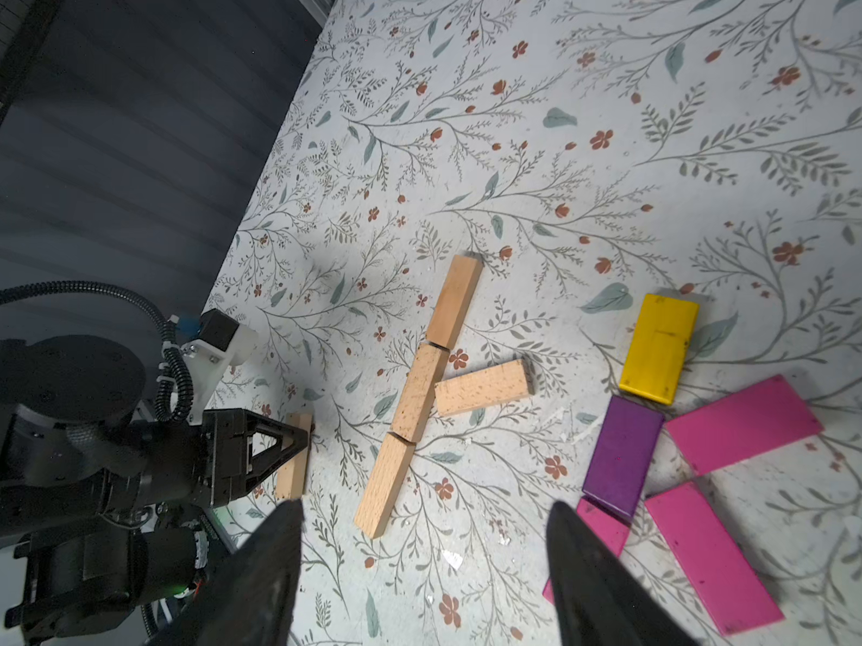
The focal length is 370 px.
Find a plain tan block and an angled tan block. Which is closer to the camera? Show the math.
Plain tan block: pixel (396, 450), depth ≈ 30.3 cm
Angled tan block: pixel (491, 386), depth ≈ 27.4 cm
Depths: 27.4 < 30.3
Closer: angled tan block
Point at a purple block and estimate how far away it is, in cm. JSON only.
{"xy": [621, 459], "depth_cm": 21.8}
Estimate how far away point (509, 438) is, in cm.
27.2
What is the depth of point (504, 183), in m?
0.332
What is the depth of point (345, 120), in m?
0.498
